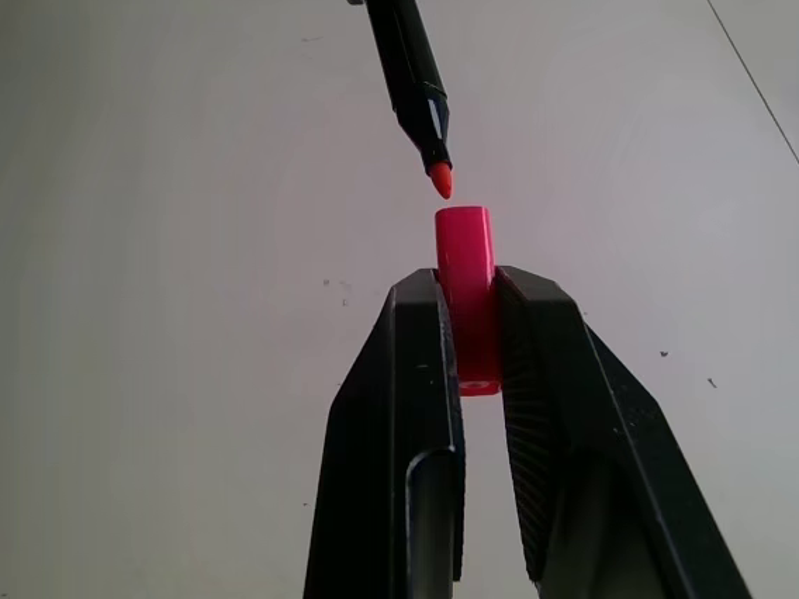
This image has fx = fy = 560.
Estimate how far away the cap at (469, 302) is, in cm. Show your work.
Actual size ≈ 3.3 cm
Edge pixels: (462, 207), (477, 395)
Size in the image = √((477 − 462)² + (395 − 207)²) = 189 px
Distance from the camera = focal length × actual size ÷ size in the image = 560 × 3.3 ÷ 189 = 9.8 cm
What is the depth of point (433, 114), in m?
0.116
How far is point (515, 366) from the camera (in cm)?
8.1
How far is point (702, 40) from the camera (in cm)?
32.1
